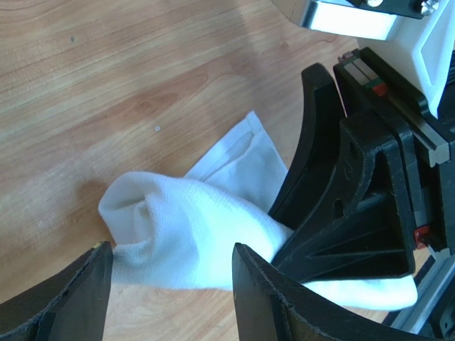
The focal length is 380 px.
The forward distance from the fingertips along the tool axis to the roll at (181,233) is 0.021 metres.
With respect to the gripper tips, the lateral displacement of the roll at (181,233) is 0.004 metres right.
